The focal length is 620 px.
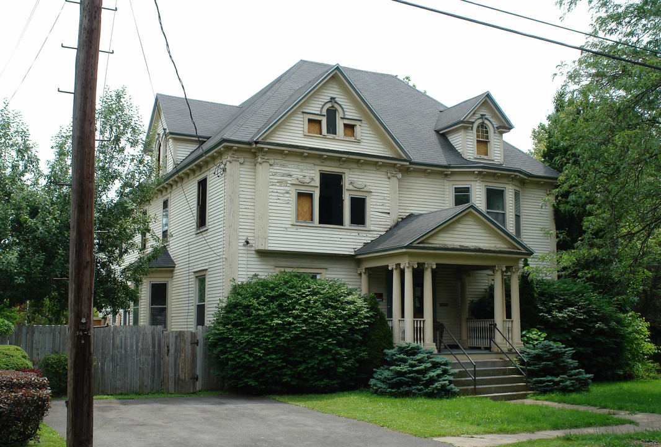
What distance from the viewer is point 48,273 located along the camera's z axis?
1697 cm

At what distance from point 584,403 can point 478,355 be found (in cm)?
406

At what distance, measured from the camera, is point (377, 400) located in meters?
15.4

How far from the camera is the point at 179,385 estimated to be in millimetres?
17281

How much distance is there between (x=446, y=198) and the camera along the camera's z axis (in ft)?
74.5

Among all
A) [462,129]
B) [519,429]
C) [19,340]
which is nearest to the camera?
[519,429]

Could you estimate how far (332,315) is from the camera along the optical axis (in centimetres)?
1700

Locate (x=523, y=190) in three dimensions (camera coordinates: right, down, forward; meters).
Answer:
(7.52, -1.30, 24.22)

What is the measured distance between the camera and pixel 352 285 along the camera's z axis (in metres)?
20.5

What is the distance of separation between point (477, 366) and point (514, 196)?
8.27m

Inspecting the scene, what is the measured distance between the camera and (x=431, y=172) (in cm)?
2239

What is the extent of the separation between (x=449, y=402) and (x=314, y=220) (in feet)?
25.1

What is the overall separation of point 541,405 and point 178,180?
1480cm

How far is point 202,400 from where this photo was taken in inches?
622

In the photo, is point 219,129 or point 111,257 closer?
point 111,257

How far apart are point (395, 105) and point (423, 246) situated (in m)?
9.31

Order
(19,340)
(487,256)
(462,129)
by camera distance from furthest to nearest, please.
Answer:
1. (462,129)
2. (487,256)
3. (19,340)

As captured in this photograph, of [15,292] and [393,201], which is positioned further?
[393,201]

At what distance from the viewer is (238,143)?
62.3 feet

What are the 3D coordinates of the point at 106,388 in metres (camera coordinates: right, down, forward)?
(-5.94, 4.39, 16.48)

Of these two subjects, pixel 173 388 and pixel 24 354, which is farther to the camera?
pixel 173 388

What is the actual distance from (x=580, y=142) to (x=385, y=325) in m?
7.37

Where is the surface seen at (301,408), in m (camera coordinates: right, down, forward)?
(-0.69, 4.30, 14.47)
